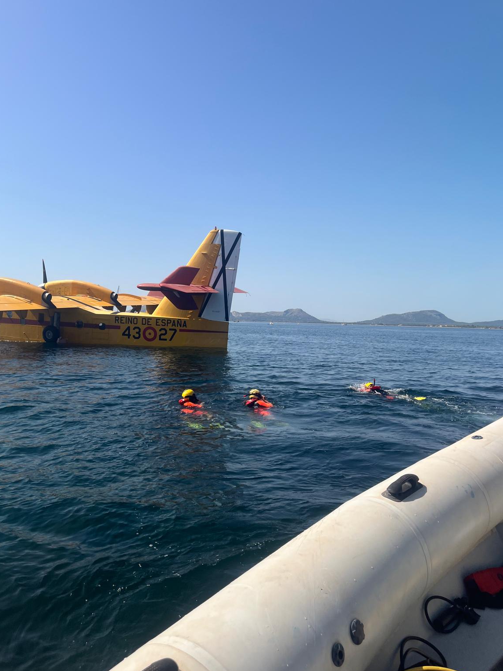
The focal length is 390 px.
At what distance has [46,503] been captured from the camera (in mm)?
7021

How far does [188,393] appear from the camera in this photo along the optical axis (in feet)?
45.1

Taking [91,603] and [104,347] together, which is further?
[104,347]

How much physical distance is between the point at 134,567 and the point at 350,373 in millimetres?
21587

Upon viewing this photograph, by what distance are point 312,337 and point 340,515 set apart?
76281mm

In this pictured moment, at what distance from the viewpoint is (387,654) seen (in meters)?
3.53

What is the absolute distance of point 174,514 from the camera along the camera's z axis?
6860 mm

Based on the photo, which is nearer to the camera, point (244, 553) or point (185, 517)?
point (244, 553)

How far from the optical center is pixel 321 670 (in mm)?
2591

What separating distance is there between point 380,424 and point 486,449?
8.44m

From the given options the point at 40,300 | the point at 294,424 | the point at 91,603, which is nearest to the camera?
the point at 91,603

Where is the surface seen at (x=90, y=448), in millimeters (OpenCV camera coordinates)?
(-4144, 2923, 9892)

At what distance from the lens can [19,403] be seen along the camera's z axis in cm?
1376

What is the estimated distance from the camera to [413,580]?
3.38 m

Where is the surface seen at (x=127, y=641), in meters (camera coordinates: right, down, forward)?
(-1.36, 3.36, 4.21)

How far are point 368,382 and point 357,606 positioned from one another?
1994 cm

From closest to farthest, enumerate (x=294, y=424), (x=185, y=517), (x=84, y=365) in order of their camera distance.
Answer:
(x=185, y=517), (x=294, y=424), (x=84, y=365)

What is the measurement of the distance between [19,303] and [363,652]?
102 ft

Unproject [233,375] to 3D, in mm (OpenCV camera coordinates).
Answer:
(-1035, 2299, 21838)

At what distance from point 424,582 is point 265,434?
8229 mm

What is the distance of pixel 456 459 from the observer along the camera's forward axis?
4.66 metres

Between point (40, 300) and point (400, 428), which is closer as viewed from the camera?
point (400, 428)

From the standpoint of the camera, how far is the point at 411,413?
14643mm
